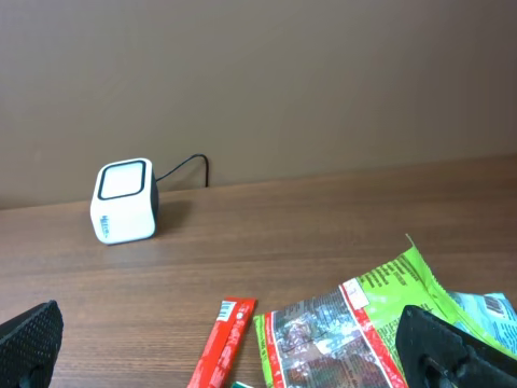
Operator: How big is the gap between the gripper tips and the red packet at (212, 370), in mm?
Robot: The red packet at (212, 370) is 228 mm away.
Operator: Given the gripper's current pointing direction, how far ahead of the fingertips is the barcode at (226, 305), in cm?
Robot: 20.6 cm forward.
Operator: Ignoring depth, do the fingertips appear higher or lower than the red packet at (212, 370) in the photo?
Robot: The fingertips are higher in the photo.
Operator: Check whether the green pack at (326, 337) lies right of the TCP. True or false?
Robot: true
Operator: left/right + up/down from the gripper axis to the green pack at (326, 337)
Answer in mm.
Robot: It's 73 mm right and 137 mm down in the gripper's frame.
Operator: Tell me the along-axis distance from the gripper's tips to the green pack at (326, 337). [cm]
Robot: That'd be 12.2 cm.
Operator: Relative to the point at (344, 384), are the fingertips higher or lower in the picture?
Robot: The fingertips are higher in the picture.
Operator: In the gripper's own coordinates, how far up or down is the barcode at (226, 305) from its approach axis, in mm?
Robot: The TCP, moving up or down in the end effector's frame to center on the barcode at (226, 305), needs to go 182 mm down.
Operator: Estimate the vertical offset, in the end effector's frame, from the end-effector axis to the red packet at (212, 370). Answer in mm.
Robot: It's 185 mm down in the gripper's frame.
